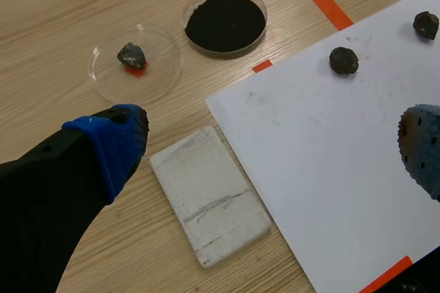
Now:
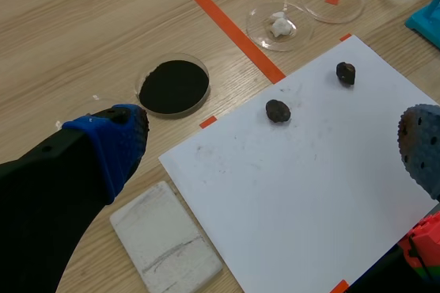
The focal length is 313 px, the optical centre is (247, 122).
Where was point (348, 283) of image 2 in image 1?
[412, 261]
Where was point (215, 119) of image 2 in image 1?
[270, 64]
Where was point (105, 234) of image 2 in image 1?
[144, 175]
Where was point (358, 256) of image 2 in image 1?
[425, 232]
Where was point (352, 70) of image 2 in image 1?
[436, 22]
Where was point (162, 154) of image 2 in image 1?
[209, 97]
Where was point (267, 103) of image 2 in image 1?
[333, 50]
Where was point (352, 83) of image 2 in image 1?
[432, 38]
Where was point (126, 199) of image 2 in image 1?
[168, 141]
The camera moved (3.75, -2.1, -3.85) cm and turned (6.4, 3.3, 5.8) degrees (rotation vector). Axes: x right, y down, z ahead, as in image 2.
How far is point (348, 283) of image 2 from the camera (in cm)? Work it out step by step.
Same point in image 1: (412, 261)
Lens distortion: small
Corrected for the turn = (412, 261) rotated by (-6.4, -3.3, -5.8) degrees = (413, 283)
Parallax in x = 413 − 348 = 65 px
Pixels from centre = 413 − 247 = 166 px
Depth = (focal length × move right − pixels from centre × move ahead) ÷ parallax = (313 × 3.75 − 166 × (-3.85)) ÷ 65 = (1173.75 − (-639.1)) ÷ 65 = 1812.85 ÷ 65 = 27.9 cm
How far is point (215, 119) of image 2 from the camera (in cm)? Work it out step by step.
Same point in image 1: (270, 64)
Lens distortion: small
Corrected for the turn = (270, 64) rotated by (-6.4, -3.3, -5.8) degrees = (248, 99)
Parallax in x = 248 − 215 = 33 px
Pixels from centre = 248 − 247 = 1 px
Depth = (focal length × move right − pixels from centre × move ahead) ÷ parallax = (313 × 3.75 − 1 × (-3.85)) ÷ 33 = (1173.75 − (-3.85)) ÷ 33 = 1177.6 ÷ 33 = 35.7 cm
